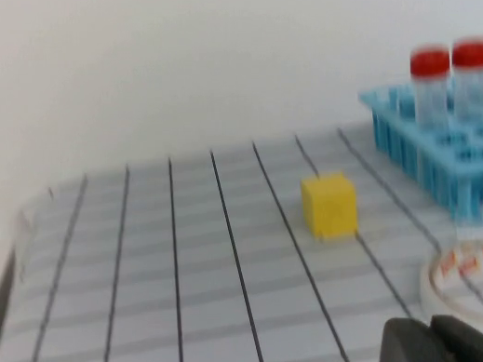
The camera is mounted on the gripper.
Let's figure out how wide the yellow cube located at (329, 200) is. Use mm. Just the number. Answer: 44
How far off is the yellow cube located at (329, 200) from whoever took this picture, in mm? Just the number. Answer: 472
